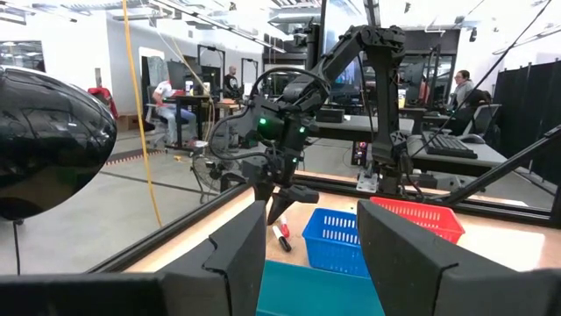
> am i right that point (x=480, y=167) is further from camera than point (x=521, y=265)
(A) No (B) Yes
B
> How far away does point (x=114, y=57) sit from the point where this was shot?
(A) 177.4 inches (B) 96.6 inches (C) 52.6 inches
A
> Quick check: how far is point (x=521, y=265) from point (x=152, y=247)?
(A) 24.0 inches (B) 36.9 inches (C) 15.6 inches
A
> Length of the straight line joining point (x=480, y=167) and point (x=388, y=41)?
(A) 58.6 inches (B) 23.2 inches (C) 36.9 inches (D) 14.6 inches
B
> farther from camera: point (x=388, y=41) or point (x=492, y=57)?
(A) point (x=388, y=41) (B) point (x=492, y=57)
B
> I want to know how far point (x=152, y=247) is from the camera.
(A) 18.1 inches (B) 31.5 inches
A
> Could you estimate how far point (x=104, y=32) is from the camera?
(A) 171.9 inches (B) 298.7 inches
A
